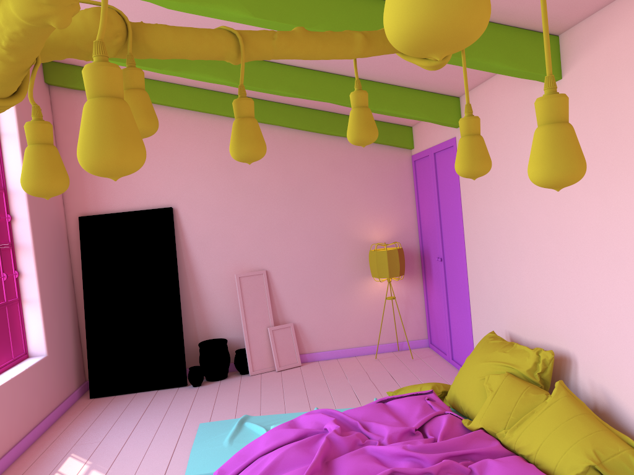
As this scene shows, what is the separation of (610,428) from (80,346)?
5.99 m

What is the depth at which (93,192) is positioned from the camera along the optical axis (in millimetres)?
6898

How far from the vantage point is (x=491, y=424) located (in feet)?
11.9

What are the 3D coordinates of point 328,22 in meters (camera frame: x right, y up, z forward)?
(0.07, 1.38, 3.42)

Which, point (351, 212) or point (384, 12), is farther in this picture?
point (351, 212)

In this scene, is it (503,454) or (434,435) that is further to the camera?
(434,435)

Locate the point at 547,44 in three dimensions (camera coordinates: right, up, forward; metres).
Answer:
(0.42, 0.37, 1.01)

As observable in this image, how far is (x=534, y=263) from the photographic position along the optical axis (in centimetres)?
423

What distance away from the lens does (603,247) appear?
333 cm

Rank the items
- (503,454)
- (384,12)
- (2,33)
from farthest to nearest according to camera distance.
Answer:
(503,454) > (2,33) > (384,12)

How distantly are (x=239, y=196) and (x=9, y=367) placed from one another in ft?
10.5

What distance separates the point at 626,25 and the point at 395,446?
8.92 ft

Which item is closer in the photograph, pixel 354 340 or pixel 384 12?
pixel 384 12

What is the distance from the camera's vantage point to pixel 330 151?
716 cm

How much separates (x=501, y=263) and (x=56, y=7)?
445 centimetres

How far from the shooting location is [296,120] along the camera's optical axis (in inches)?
274

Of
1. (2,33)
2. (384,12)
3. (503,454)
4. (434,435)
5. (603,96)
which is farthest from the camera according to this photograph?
(434,435)

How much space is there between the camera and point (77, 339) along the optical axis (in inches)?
269

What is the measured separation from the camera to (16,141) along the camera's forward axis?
19.0 ft

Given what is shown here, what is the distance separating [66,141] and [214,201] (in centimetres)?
195

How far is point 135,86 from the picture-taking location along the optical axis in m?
1.36

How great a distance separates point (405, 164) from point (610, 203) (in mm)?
4155

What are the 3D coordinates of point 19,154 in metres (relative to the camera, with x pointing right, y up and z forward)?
(-3.14, 0.94, 5.80)
